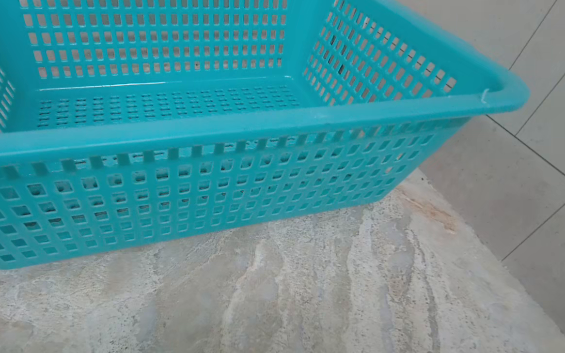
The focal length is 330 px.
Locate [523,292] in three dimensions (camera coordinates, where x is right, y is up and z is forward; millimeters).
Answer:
(165, -76, 244)

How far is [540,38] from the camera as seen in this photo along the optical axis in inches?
10.92

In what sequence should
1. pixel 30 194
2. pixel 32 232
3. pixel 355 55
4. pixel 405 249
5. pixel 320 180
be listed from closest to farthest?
pixel 30 194 < pixel 32 232 < pixel 320 180 < pixel 405 249 < pixel 355 55

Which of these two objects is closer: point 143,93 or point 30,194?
point 30,194

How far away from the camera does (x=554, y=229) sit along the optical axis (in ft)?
0.913

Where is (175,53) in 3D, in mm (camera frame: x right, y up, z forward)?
(-115, 120, 339)

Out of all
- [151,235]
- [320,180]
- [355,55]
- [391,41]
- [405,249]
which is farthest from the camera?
[355,55]

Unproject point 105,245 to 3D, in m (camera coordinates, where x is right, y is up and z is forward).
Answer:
(-0.107, -0.039, 0.183)

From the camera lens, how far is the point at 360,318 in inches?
7.94

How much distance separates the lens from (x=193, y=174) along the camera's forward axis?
157 millimetres

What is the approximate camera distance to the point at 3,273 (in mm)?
173

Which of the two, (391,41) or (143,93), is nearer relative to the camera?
(391,41)

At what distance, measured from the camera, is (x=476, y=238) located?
0.273 meters

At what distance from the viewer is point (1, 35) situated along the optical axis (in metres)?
0.267

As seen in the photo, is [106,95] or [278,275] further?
[106,95]

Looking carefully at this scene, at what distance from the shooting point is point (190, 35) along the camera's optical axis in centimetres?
33.5

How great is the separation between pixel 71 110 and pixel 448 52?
0.317m

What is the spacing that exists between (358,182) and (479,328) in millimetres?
112

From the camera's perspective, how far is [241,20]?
1.140 feet

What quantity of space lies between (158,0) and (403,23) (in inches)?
8.58

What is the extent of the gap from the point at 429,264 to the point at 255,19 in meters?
0.274

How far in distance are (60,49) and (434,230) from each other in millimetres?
363
